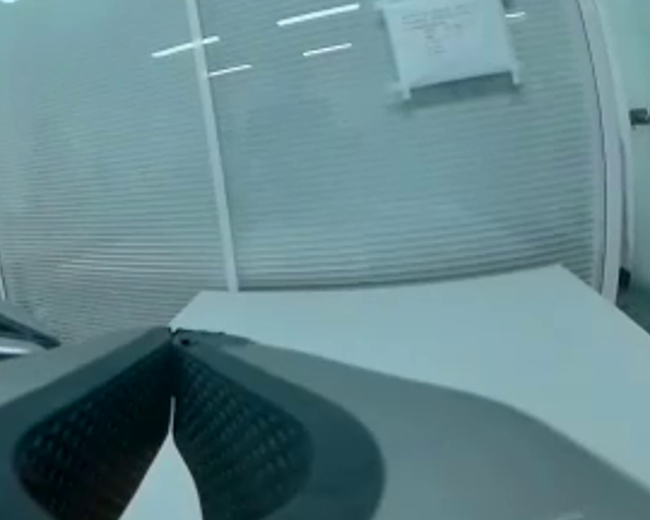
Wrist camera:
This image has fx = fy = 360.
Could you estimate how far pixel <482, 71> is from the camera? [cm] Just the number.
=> 92.0
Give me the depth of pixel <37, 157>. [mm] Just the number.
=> 1021
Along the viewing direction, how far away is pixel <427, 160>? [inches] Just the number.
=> 39.6
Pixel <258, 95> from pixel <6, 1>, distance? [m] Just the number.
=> 1.184
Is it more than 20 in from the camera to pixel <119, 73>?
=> yes
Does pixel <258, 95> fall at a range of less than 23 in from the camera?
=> no
